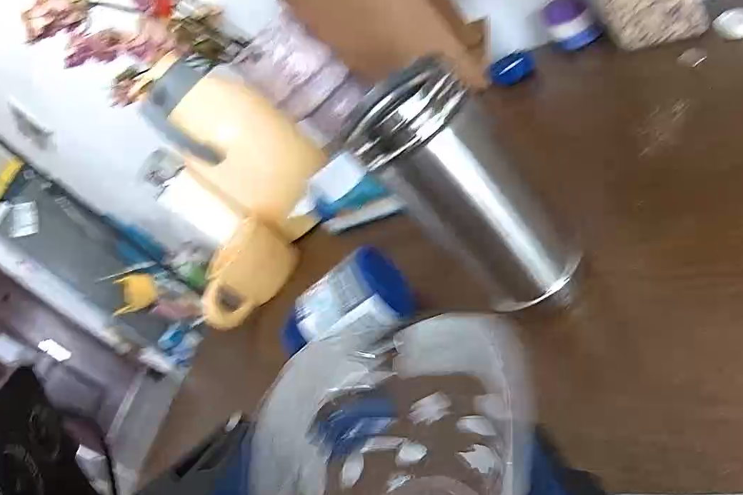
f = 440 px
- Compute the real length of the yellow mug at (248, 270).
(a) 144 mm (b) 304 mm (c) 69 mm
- (a)
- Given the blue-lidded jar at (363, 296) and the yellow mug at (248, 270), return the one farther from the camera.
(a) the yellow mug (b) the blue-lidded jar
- (a)
